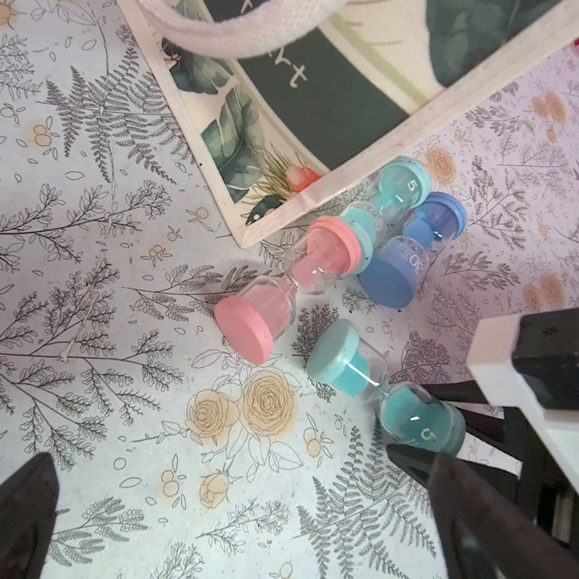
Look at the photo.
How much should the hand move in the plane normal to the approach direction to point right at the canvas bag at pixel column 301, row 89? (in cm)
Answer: Shift 2.7 cm to the right and 6.9 cm up.
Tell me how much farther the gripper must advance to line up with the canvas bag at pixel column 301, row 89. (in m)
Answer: 0.144 m from the fingertips.
